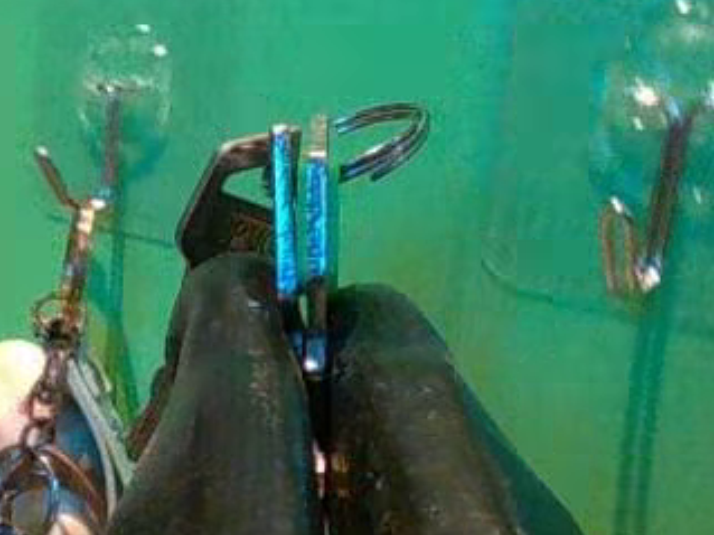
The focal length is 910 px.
Prompt: Estimate the camera's range to pixel column 95, row 316. Reply in plain English.
Response: It's roughly 18.1 cm from the lens.

Prompt: Where in the image can you see the loaded hook?
Response: column 113, row 92

